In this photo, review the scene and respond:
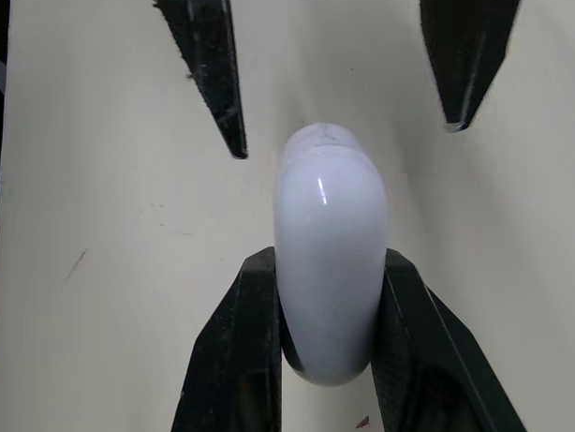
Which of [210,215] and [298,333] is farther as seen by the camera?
[210,215]

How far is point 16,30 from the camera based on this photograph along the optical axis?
244 mm

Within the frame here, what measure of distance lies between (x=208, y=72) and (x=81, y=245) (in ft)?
0.511

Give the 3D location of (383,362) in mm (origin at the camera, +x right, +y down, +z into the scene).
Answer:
(18, 27, 68)

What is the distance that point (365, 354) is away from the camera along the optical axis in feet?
0.230

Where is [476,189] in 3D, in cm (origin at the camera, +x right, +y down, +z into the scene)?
(9.8, -1.4, 18.9)

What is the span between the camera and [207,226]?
7.54 inches

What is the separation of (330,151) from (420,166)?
142 mm

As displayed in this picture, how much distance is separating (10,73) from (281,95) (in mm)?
177

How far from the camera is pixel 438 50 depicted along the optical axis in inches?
3.76

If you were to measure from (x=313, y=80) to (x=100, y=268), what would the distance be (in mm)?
156

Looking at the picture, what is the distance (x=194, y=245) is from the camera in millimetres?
188

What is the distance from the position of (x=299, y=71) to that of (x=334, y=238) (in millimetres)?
179

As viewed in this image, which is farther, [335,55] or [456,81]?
[335,55]

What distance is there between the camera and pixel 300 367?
7.1 centimetres

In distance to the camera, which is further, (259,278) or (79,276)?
(79,276)

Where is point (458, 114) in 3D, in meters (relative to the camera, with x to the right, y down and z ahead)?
(0.042, -0.025, 0.089)

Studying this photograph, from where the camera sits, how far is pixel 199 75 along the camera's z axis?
0.261ft

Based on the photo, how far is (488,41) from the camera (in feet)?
0.264

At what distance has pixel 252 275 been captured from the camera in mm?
72

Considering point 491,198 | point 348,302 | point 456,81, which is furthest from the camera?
point 491,198

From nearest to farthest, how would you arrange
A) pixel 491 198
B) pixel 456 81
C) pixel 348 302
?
1. pixel 348 302
2. pixel 456 81
3. pixel 491 198
